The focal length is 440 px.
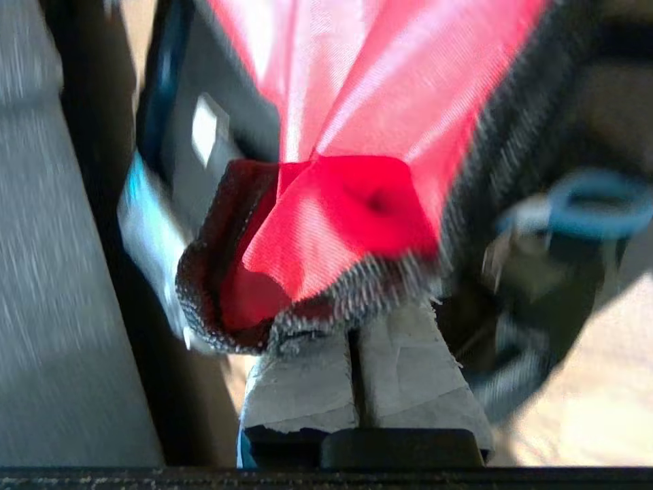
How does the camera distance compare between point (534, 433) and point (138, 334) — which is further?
point (138, 334)

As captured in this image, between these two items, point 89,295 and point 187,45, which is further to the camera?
point 89,295

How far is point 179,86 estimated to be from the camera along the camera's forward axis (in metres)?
0.31

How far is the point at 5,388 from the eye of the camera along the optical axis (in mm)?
539

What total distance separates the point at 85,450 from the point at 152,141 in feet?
1.82

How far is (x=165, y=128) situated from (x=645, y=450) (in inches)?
17.75

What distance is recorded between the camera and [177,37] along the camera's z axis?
0.29 m

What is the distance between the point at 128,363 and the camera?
678mm

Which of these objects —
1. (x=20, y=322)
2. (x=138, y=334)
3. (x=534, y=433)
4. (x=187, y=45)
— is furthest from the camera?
(x=138, y=334)

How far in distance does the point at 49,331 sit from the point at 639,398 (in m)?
0.66

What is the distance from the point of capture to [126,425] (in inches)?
27.29

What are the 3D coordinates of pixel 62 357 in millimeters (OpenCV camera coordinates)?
(-375, 160, 590)

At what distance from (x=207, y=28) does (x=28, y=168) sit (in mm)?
383

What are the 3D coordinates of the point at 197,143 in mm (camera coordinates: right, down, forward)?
(-100, -79, 332)

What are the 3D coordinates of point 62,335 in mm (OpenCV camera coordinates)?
(-371, 127, 587)

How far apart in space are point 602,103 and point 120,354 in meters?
0.68

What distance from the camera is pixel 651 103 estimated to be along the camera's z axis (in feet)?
0.88

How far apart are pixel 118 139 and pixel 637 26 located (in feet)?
2.00

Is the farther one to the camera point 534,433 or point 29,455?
point 29,455

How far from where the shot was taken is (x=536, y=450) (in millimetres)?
412

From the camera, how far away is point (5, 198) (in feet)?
1.66

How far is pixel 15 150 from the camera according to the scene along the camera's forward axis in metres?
0.50

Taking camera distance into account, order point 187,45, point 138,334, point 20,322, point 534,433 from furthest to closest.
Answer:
point 138,334
point 20,322
point 534,433
point 187,45
